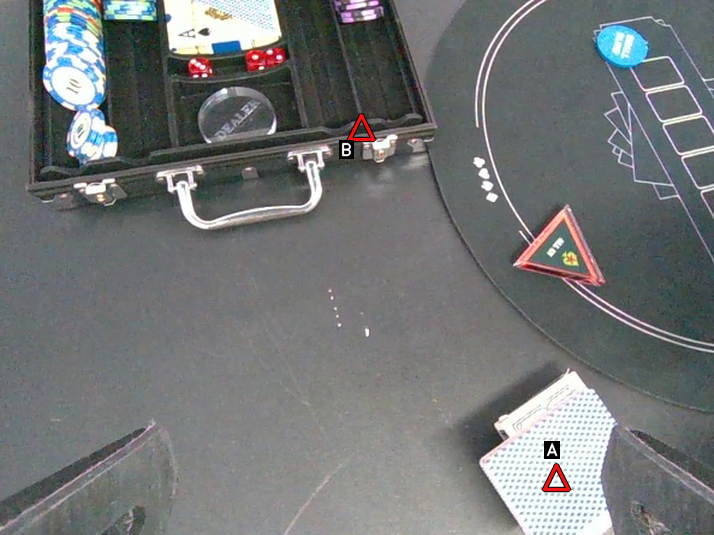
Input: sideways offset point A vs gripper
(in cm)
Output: 10.2 right
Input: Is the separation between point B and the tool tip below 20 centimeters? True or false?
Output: False.
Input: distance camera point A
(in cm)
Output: 28.6
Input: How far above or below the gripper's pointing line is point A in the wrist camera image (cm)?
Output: 15.5 down
